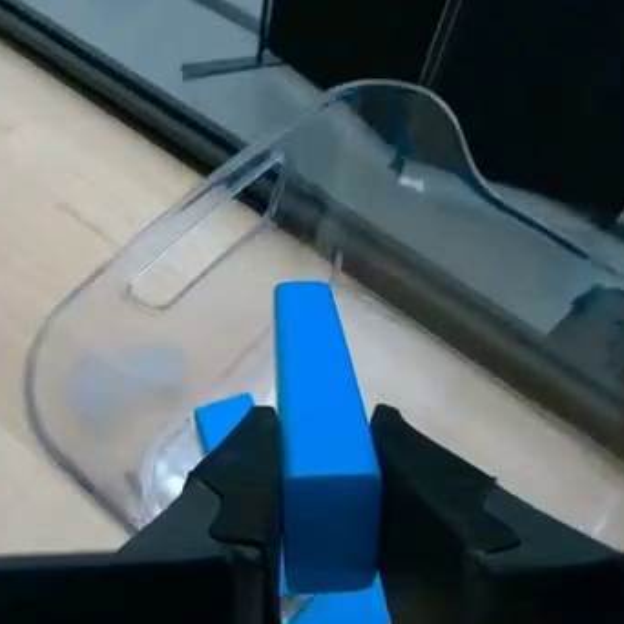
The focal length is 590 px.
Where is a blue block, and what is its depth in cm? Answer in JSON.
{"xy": [329, 451], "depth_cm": 8.9}
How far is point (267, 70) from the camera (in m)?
1.62
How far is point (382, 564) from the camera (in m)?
0.09
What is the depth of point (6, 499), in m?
0.23
